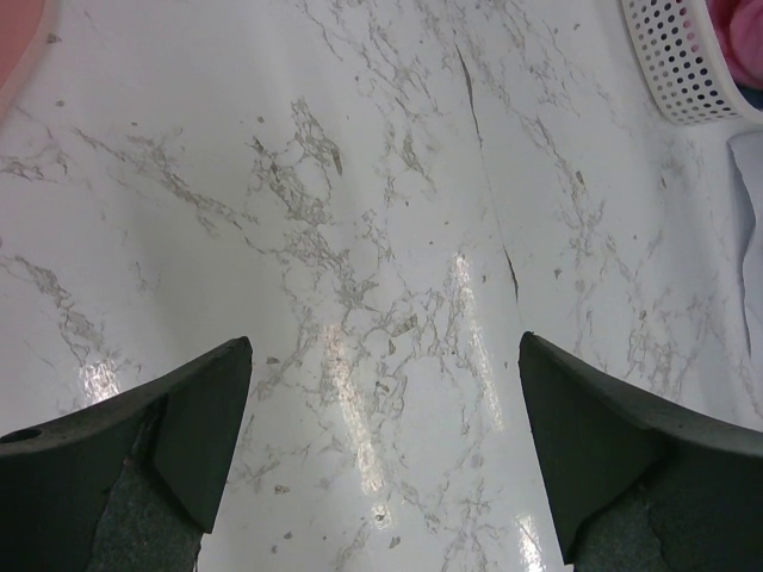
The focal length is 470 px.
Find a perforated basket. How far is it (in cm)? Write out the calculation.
Pixel: (674, 38)
Edges: (649, 83), (719, 47)
Apparent span = √((719 − 649)² + (83 − 47)²) = 79 px
Real span ≈ 7.8 cm
Depth = focal length × real span ÷ apparent span = 470 × 7.8 ÷ 79 = 46.4 cm
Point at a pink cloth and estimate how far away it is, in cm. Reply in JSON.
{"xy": [732, 23], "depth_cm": 46.0}
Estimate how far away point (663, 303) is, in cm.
50.6
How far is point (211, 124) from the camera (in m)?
0.31
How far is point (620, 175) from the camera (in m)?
0.48
